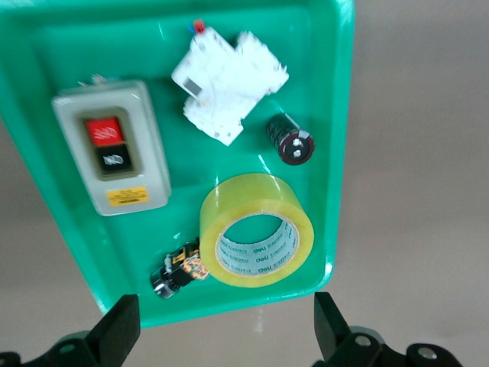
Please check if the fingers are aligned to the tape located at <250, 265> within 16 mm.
No.
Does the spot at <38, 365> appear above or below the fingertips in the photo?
Below.
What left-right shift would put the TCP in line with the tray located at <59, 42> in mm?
Left: 127 mm.
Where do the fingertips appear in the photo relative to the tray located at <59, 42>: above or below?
Below.
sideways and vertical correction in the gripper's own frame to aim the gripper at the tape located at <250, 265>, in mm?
Right: 14 mm; down: 35 mm.
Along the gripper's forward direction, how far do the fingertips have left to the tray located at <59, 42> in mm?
About 65 mm.
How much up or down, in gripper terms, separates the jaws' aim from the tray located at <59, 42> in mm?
Up: 163 mm.
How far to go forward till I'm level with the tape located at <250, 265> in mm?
About 149 mm.
